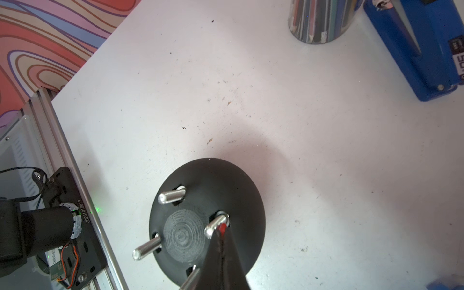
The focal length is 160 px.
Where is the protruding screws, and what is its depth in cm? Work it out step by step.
Position in the image: (172, 196)
Edge pixels: (158, 201), (186, 191)
Apparent size = sqrt((186 - 158)**2 + (201 - 191)**2) = 30 px
Physical size ~ 2.3 cm
Depth = focal length * physical size / apparent size = 160 * 2.3 / 30 = 12.3 cm
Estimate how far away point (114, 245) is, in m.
0.269
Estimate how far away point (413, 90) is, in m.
0.201
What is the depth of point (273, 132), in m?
0.235
